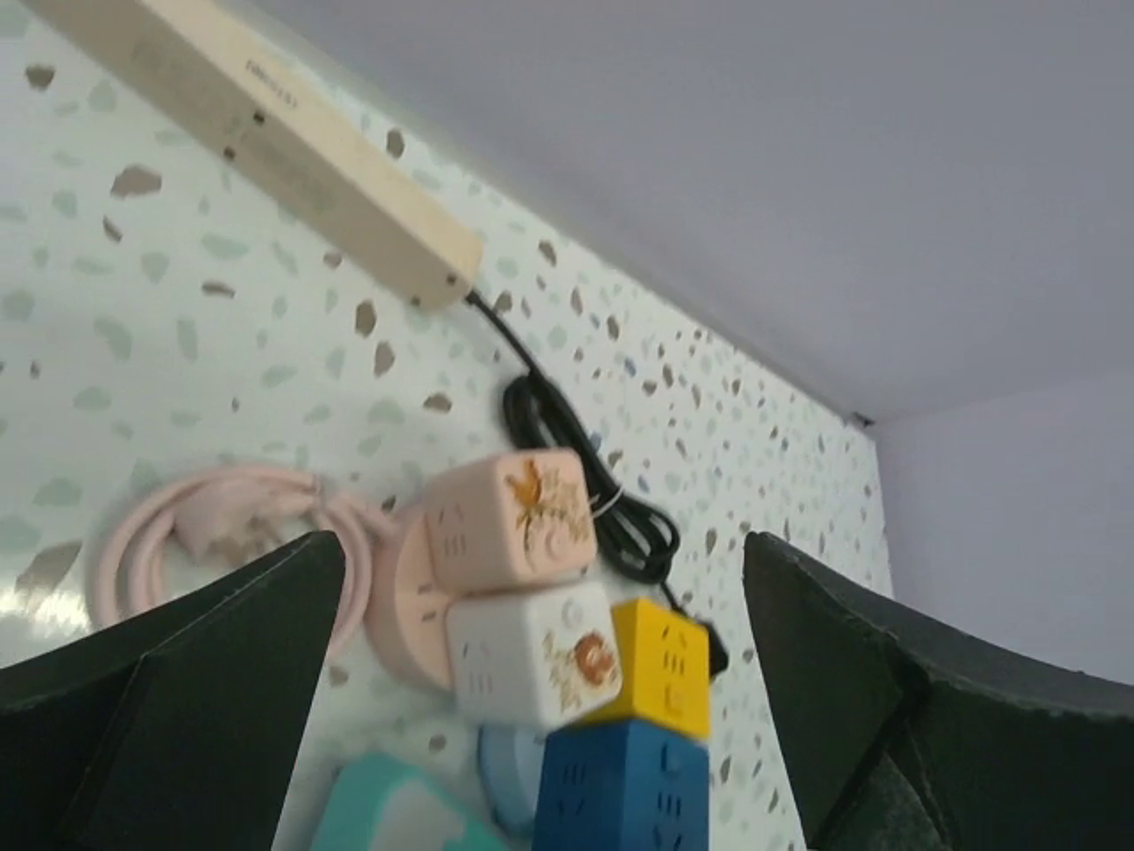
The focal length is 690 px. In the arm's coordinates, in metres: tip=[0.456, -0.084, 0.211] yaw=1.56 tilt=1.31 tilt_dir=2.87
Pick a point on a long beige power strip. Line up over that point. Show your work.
Long beige power strip: pixel (186, 54)
Going straight down, the gripper lands at: (208, 612)
Offset right in the image ≈ -0.062 m
Offset up in the image ≈ 0.217 m
Image right, in the arm's axes = (cos(yaw), sin(yaw)) = (cos(1.56), sin(1.56)) = (0.011, 1.000)
Image up, in the arm's axes = (-sin(yaw), cos(yaw)) = (-1.000, 0.011)
Move = offset right × image right + offset up × image up = -0.062 × (0.011, 1.000) + 0.217 × (-1.000, 0.011) = (-0.218, -0.060) m
Target = tip + move = (0.456, -0.084) + (-0.218, -0.060) = (0.238, -0.144) m
Distance to move = √((-0.218)² + (-0.060)²) = 0.226 m
Lined up already (within 0.02 m)? 0.226 ≥ 0.02, so no
